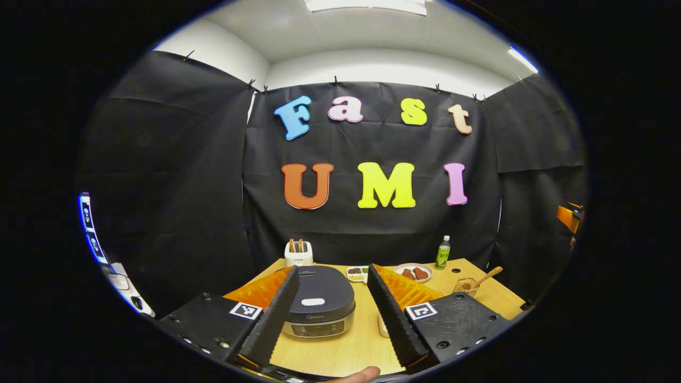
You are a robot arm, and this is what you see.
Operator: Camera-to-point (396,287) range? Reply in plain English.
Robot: The image puts point (396,287) at a depth of 0.097 m.
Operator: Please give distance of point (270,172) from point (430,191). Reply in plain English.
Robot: Point (270,172) and point (430,191) are 0.961 m apart.
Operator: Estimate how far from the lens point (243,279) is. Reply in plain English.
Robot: In camera coordinates, point (243,279) has a depth of 0.848 m.
